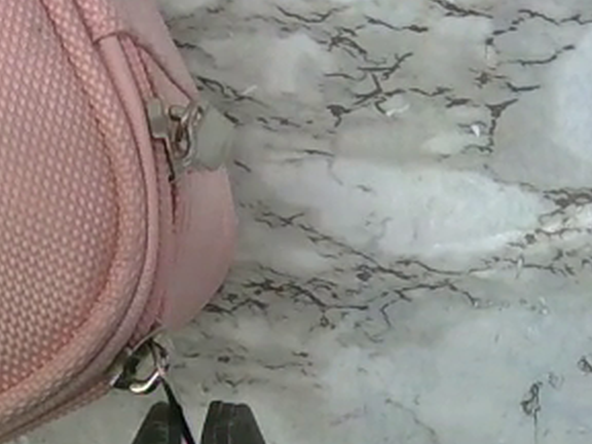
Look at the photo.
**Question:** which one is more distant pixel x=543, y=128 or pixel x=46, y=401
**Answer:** pixel x=543, y=128

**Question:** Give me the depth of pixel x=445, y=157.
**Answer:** Pixel x=445, y=157 sits about 22.1 centimetres away.

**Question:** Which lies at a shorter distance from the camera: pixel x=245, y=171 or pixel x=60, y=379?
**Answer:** Pixel x=60, y=379 is nearer the lens.

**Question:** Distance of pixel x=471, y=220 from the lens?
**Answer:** That's 22.1 centimetres.

